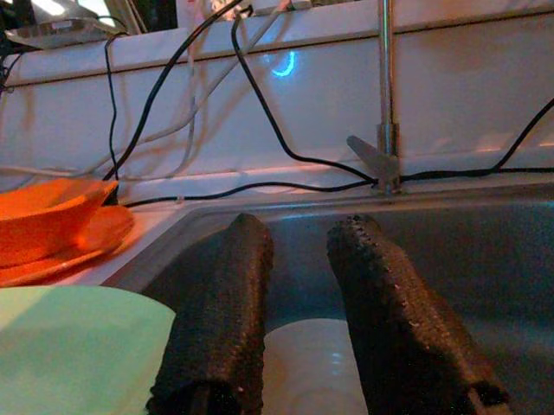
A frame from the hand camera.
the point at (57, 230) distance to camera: 0.332 metres.
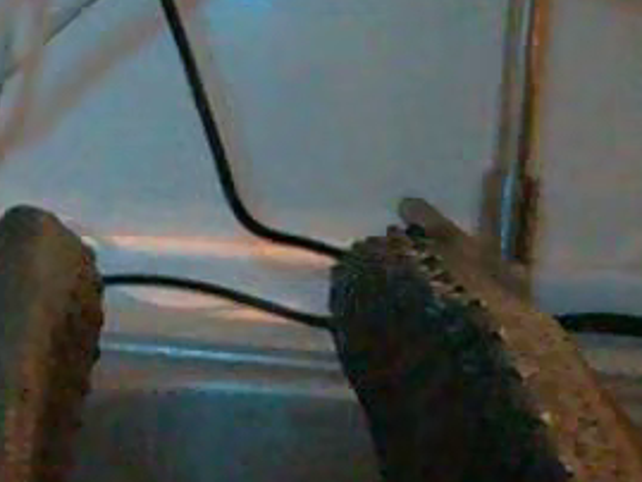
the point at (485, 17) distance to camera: 0.481 metres.
